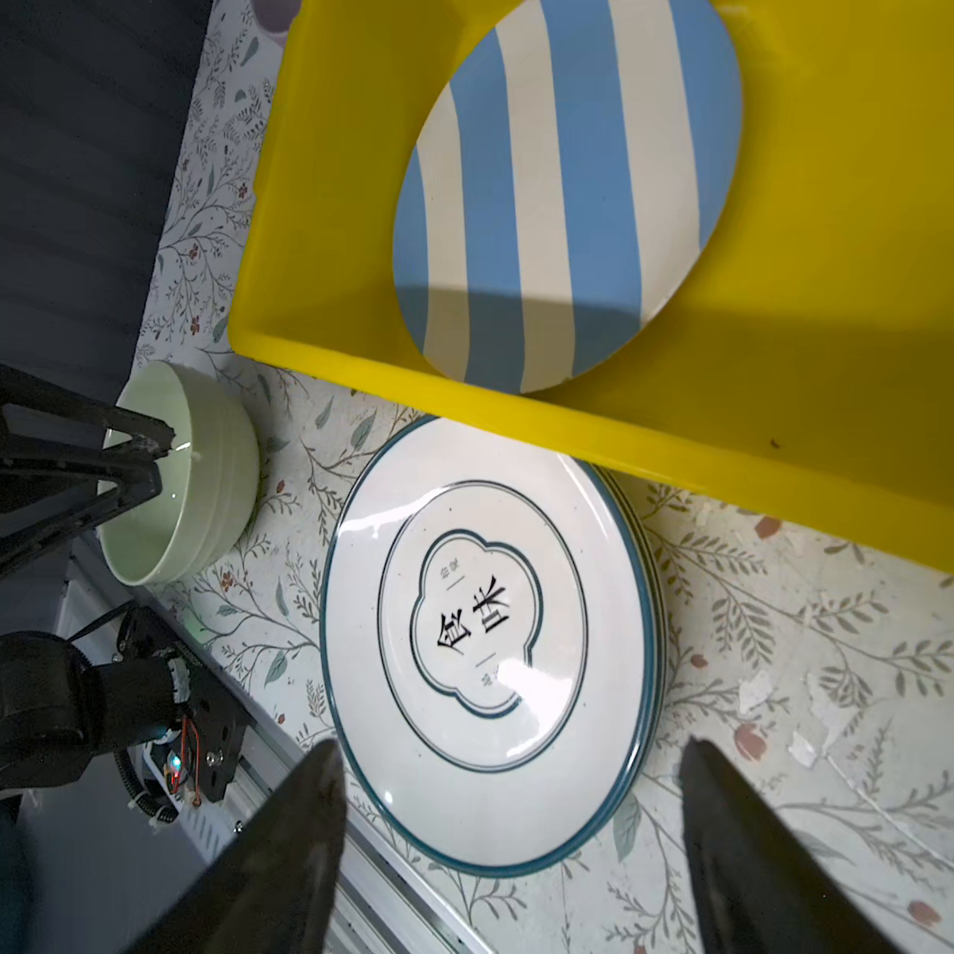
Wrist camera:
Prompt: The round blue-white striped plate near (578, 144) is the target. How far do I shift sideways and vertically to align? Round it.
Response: right: 0.03 meters, up: 0.10 meters

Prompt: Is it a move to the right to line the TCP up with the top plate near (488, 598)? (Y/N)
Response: N

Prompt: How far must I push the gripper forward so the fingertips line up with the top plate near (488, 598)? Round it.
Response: 0.15 meters

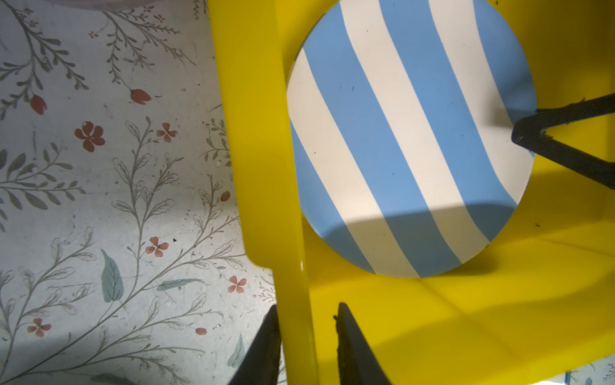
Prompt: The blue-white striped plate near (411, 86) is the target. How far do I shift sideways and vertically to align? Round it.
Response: right: 0.08 meters, up: 0.08 meters

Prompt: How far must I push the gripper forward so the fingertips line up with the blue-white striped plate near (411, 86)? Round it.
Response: 0.11 meters

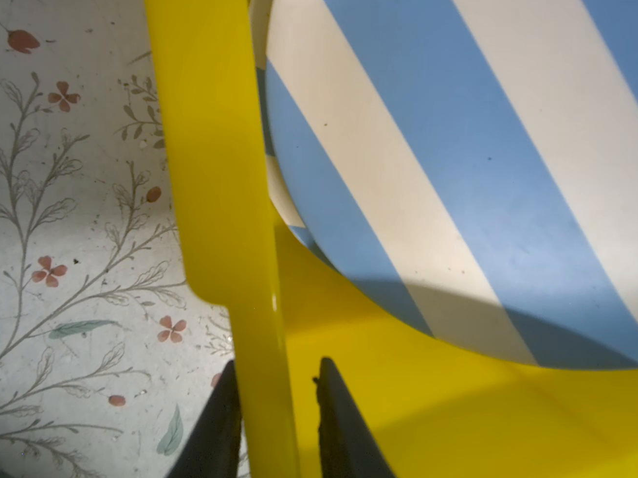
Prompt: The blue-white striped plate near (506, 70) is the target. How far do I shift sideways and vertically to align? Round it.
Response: right: 0.07 meters, up: 0.07 meters

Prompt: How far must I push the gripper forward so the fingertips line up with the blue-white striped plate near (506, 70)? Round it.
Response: 0.04 meters

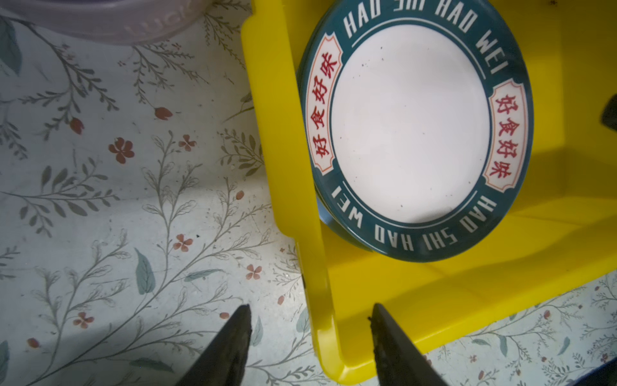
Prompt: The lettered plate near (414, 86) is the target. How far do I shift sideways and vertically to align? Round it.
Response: right: 0.09 meters, up: 0.08 meters

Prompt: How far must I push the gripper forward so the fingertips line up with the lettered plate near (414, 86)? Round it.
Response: 0.13 meters

